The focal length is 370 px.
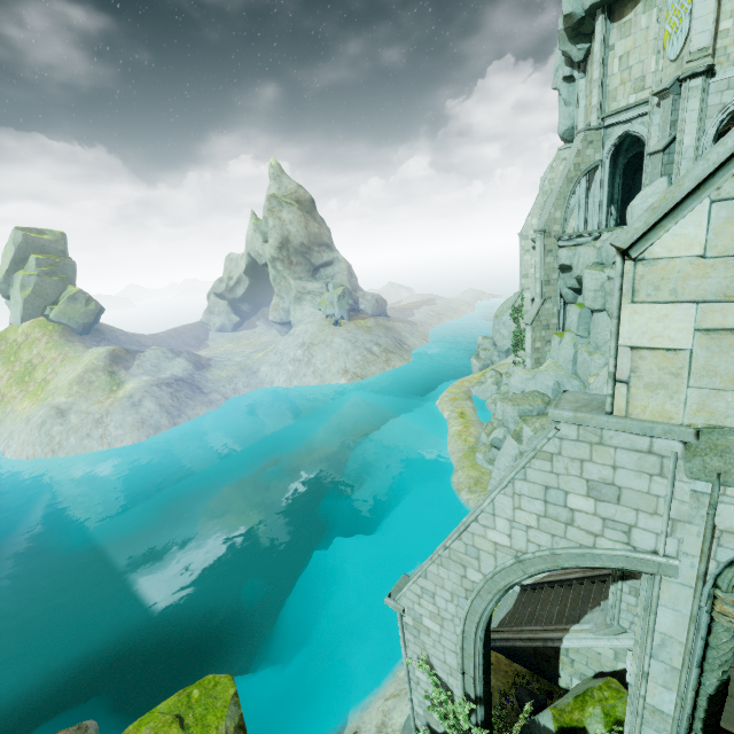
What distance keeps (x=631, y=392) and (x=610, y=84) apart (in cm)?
2864

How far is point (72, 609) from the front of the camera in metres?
27.7

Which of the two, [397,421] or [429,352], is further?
[429,352]

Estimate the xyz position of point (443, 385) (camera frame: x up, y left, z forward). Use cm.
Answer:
(-224, -903, 4347)

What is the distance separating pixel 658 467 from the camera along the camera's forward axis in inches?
191

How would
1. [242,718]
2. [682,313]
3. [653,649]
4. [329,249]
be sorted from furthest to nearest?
1. [329,249]
2. [242,718]
3. [653,649]
4. [682,313]

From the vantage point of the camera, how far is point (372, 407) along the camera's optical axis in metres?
45.4

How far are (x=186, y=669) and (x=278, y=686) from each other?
10750 millimetres

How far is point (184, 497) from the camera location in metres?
34.9

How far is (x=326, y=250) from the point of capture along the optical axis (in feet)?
215

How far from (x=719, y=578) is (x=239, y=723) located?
1294cm

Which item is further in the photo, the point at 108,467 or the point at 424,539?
the point at 108,467

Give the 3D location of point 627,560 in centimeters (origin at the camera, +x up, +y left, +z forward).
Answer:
(-286, -387, 544)

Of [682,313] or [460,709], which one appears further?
[460,709]

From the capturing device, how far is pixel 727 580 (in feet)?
16.2

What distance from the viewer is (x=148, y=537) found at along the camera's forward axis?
101ft

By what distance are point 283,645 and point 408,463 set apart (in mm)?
14820

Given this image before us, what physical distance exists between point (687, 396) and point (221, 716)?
47.0 ft

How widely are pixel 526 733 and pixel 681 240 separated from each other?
39.4 ft

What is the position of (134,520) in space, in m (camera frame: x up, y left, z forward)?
(-13.06, 19.81, 31.30)

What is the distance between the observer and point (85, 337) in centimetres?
5606

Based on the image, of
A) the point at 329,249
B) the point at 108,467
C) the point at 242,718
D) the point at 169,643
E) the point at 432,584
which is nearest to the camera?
the point at 432,584

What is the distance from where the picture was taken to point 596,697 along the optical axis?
845cm
